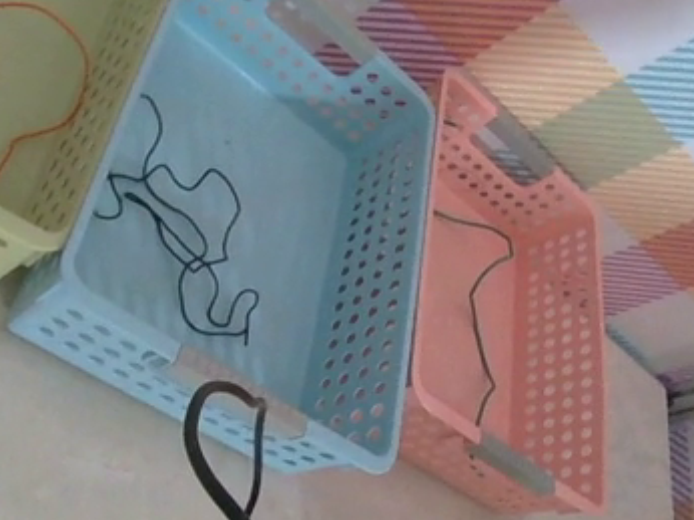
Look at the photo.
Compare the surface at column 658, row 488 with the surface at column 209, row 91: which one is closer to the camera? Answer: surface at column 209, row 91
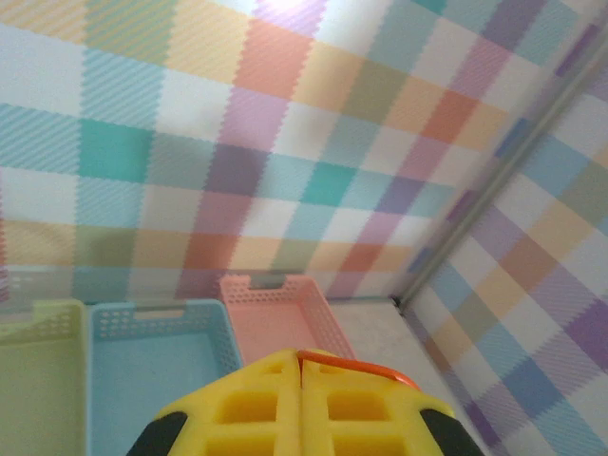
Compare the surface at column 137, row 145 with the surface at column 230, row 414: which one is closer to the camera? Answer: surface at column 230, row 414
